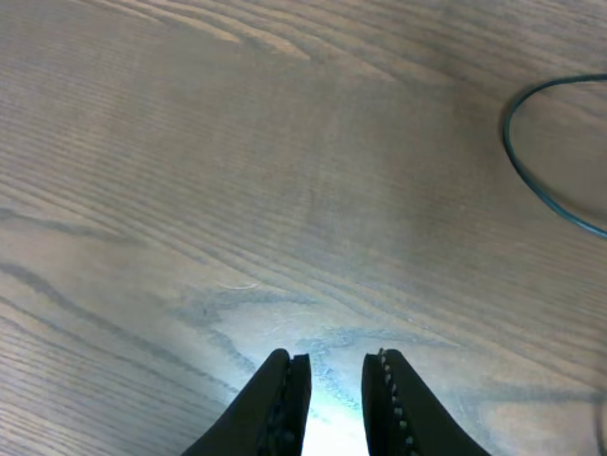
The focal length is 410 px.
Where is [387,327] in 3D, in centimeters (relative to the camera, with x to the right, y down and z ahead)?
(6.2, 7.3, 29.7)

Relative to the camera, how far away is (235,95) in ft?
1.130

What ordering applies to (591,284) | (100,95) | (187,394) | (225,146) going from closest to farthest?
1. (591,284)
2. (187,394)
3. (225,146)
4. (100,95)

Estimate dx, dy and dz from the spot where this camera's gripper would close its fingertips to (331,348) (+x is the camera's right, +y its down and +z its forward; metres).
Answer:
(0.014, 0.055, 0.207)

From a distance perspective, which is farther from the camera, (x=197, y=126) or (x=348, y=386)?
(x=197, y=126)

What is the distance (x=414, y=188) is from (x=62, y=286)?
0.290 m

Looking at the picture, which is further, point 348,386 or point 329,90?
point 329,90

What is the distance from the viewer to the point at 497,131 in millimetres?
304

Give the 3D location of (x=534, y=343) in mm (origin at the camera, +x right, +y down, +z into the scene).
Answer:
(164, 82, 278)

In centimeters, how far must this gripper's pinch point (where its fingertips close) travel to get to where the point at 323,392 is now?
22.1

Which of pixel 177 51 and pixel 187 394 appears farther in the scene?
pixel 177 51

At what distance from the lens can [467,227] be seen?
0.976 ft

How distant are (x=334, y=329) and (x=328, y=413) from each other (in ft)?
0.195

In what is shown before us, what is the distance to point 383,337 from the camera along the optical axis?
0.297 metres

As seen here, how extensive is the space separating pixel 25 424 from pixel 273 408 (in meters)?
0.352

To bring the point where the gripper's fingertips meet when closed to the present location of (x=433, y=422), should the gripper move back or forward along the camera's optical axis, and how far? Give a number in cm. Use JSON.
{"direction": "back", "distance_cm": 3.3}

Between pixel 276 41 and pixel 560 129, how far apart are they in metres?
0.238

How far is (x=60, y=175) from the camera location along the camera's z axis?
0.360 meters

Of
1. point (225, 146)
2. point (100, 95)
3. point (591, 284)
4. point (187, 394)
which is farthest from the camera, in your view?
point (100, 95)

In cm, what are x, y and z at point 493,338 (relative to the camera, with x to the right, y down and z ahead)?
(13.7, 7.9, 28.3)

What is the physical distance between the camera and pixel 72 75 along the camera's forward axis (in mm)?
373

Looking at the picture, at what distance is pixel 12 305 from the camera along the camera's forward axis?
350mm

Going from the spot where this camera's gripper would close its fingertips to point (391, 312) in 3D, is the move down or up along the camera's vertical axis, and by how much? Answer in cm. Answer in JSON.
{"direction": "down", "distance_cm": 2.8}

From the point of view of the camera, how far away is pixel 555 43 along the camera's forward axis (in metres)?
0.306

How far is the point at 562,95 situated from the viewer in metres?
0.299

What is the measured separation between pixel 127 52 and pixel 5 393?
29.4 cm

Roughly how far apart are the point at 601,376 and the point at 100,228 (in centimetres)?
39.3
